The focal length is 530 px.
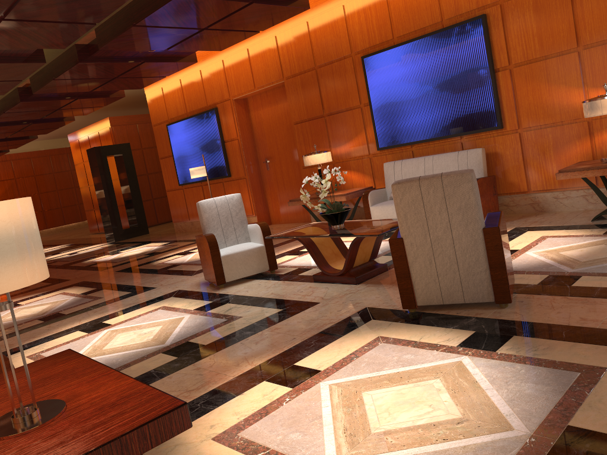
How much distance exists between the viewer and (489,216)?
3.64m

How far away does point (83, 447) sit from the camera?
1.50 m

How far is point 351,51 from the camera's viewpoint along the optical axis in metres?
8.20

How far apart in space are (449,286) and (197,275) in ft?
13.1

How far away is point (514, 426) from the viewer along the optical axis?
2.13 meters

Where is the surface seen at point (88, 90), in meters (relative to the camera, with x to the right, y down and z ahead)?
(-4.15, -2.24, 10.14)

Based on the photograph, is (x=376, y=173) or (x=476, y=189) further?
(x=376, y=173)

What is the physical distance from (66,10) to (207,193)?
626 cm

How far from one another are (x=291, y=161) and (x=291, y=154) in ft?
0.42

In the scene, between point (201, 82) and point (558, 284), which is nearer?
point (558, 284)

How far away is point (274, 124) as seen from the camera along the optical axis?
404 inches

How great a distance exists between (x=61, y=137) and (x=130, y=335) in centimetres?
2196

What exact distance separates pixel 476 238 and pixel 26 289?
748 cm

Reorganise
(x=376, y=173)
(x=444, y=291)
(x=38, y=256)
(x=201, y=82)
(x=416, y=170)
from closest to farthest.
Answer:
(x=38, y=256) → (x=444, y=291) → (x=416, y=170) → (x=376, y=173) → (x=201, y=82)

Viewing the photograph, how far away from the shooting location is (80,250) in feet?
42.8

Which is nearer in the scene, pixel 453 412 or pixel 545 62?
pixel 453 412

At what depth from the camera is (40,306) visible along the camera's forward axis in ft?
21.9

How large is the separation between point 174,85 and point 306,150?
4.19 meters

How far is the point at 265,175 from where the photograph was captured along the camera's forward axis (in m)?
10.7

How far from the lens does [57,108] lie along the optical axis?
11.4 m

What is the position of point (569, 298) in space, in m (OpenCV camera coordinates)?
(1.75, 0.61, 3.46)

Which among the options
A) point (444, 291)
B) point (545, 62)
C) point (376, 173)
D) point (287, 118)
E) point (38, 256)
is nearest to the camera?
point (38, 256)

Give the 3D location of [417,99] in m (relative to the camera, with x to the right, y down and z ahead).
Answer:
(1.62, -1.53, 7.48)
